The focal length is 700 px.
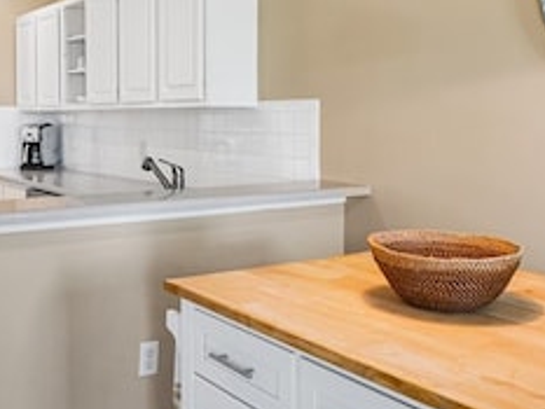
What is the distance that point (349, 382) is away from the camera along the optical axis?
4.16ft

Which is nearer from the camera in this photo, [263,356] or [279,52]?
[263,356]

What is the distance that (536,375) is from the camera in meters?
1.19

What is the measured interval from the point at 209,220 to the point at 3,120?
10.5ft

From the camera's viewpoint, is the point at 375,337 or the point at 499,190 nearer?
the point at 375,337

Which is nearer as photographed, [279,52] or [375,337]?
[375,337]

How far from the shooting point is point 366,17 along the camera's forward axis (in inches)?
110

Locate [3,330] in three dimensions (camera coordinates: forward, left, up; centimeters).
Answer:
(219, 86, -40)

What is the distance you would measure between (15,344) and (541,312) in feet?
5.07

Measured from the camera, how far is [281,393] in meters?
1.41

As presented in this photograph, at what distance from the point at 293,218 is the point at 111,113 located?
2.21m

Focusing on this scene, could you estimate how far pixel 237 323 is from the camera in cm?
150

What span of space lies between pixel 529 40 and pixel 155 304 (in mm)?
1538

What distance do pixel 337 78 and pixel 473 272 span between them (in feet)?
5.40

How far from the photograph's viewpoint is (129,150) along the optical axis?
4.34 meters

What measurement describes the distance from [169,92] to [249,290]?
6.33 ft

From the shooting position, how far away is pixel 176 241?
2.53 metres

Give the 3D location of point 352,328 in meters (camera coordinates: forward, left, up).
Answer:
(1.39, -0.14, -0.23)

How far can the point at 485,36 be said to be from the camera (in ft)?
7.89

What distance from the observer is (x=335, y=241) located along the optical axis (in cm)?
290

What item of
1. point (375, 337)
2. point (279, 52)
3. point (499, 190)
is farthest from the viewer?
point (279, 52)

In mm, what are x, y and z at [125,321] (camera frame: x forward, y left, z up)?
(2475, 528, -405)

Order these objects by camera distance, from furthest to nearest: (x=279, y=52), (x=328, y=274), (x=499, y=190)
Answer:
(x=279, y=52), (x=499, y=190), (x=328, y=274)
